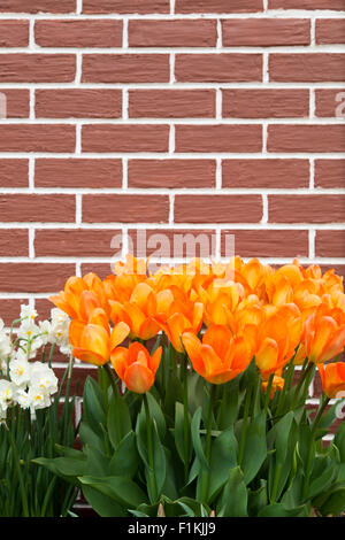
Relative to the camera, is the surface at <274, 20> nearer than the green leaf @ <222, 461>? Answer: no
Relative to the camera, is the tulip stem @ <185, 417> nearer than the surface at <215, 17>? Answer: yes
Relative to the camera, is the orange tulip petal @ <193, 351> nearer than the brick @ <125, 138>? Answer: yes
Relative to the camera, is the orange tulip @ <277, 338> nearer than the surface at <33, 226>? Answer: yes
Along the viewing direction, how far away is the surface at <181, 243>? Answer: 1.459 meters
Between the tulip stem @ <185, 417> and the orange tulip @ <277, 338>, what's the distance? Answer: 0.158 meters
